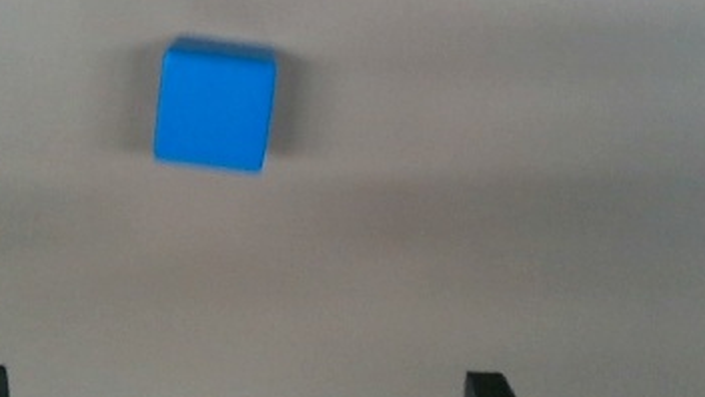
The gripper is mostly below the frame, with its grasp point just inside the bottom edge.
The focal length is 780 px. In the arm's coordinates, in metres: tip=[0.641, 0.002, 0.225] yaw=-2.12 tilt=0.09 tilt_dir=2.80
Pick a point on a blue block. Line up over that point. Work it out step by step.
Blue block: pixel (217, 85)
Going straight down, the gripper lands at: (258, 160)
Offset right in the image ~ -0.017 m
Offset up in the image ~ 0.034 m
Image right, in the arm's axes = (cos(yaw), sin(yaw)) = (cos(-2.12), sin(-2.12)) = (-0.522, -0.853)
Image up, in the arm's axes = (-sin(yaw), cos(yaw)) = (0.853, -0.522)
Move = offset right * image right + offset up * image up = -0.017 * (-0.522, -0.853) + 0.034 * (0.853, -0.522) = (0.038, -0.003) m
Goal = tip + move = (0.641, 0.002) + (0.038, -0.003) = (0.679, -0.001) m
Distance to move = sqrt(0.038**2 + (-0.003)**2) = 0.038 m
Already lined up (within 0.02 m)? 0.038 >= 0.02, so no
